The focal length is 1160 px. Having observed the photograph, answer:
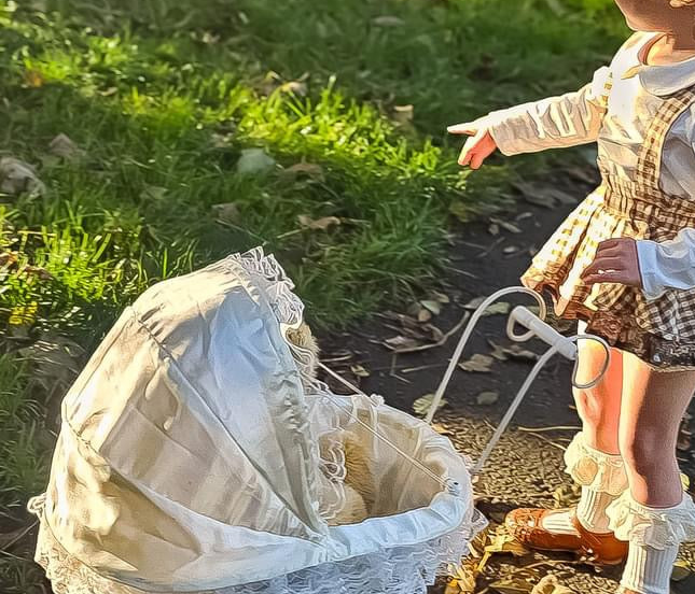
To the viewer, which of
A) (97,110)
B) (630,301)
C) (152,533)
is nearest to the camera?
(152,533)

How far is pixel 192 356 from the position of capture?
6.68 ft

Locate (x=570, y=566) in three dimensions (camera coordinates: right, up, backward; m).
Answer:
(0.60, -0.73, -3.07)

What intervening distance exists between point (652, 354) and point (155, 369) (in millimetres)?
1057

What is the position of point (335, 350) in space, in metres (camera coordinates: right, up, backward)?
(-0.04, -0.18, -3.85)

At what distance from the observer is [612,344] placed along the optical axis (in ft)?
8.24

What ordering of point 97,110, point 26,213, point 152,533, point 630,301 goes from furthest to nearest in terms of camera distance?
point 97,110, point 26,213, point 630,301, point 152,533

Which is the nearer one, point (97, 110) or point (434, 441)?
point (434, 441)

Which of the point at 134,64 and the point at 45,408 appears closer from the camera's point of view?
the point at 45,408

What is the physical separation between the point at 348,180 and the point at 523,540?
75.4 inches

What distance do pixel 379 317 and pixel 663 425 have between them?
1607mm

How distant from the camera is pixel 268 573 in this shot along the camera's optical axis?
1997 mm

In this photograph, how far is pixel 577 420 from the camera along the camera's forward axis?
3.70 metres

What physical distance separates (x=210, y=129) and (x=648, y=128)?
2.63 m

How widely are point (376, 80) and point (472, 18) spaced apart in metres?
1.07

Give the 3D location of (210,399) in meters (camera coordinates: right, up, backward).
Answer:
(-0.24, -0.18, -2.03)

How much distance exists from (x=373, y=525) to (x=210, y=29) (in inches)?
158

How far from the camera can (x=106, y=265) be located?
3709 mm

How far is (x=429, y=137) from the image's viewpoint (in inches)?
196

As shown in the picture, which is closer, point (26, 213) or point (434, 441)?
point (434, 441)

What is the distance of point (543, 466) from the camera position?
3.47 meters

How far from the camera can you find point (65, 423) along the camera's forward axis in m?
2.20

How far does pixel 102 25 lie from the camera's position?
5.39 meters
